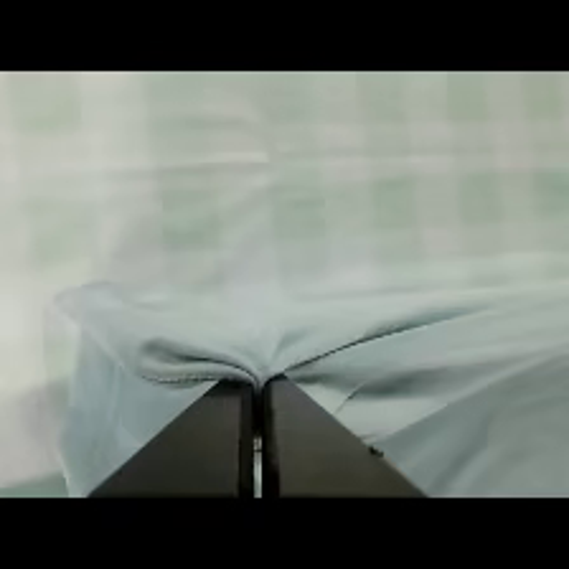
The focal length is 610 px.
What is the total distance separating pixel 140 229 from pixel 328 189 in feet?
0.438

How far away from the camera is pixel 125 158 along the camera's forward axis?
0.374 metres

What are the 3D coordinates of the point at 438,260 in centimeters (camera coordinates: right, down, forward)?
(12.8, -2.5, 45.0)

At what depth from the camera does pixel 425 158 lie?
0.452 m

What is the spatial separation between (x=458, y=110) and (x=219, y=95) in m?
0.189

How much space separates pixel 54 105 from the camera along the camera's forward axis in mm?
361

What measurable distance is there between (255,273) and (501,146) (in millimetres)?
230

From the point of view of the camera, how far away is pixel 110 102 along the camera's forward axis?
1.223ft

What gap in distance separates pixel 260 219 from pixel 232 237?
0.023 meters

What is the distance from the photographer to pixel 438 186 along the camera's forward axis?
45.4 centimetres

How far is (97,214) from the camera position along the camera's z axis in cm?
36.7

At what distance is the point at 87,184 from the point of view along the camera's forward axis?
0.366 metres

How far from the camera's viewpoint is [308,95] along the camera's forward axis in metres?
0.421

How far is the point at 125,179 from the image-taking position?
374 mm

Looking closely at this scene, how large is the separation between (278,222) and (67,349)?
0.157 m

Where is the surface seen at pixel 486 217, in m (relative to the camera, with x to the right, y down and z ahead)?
(0.169, -0.059, 0.466)

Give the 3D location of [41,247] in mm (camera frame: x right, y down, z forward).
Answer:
(-130, -27, 355)

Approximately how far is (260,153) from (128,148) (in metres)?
0.087
